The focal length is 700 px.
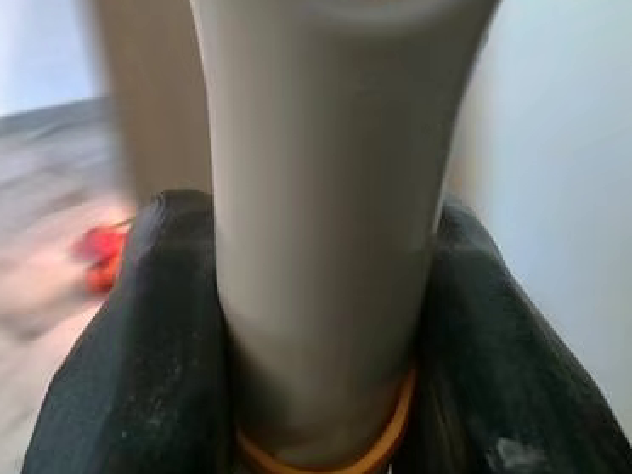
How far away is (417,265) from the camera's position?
0.064m

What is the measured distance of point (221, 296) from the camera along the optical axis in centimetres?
6.5

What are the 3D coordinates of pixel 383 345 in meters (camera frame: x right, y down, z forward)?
(0.006, 0.010, 0.067)

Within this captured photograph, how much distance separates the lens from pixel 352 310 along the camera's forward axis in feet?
0.206

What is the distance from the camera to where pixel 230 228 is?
0.060 metres

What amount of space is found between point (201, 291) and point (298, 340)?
0.010 metres

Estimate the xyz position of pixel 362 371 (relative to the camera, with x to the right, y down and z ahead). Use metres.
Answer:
(0.004, 0.013, 0.067)

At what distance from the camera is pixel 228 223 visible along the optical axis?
0.198 feet

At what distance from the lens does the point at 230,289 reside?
0.064 m

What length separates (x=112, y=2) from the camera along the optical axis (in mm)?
760

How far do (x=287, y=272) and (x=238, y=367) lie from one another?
0.044ft

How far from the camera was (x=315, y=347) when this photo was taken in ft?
0.212

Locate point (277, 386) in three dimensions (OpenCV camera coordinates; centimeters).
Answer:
(-0.4, 1.4, 6.8)

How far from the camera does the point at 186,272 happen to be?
0.066 meters
